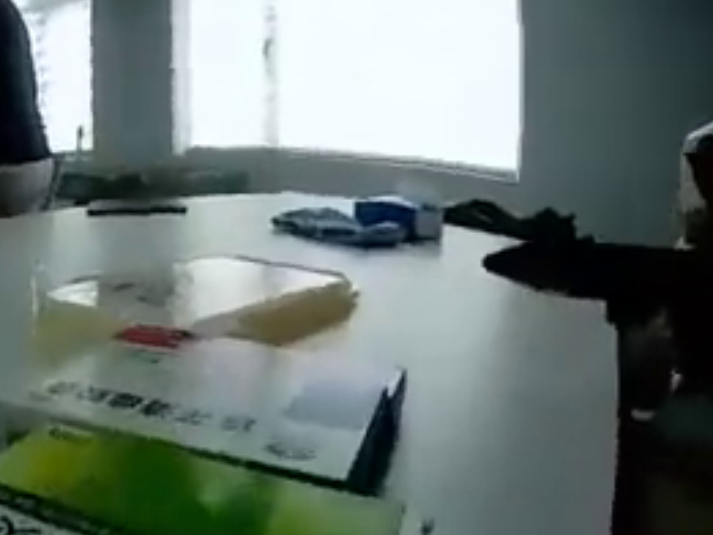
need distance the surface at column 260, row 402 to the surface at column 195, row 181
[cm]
266.8 cm
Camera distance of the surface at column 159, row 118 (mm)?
2981 mm
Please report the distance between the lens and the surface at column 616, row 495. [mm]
220 mm
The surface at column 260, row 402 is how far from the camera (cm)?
19.8 cm
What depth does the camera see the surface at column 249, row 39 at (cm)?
273.0 cm
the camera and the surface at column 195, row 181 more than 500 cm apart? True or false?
False
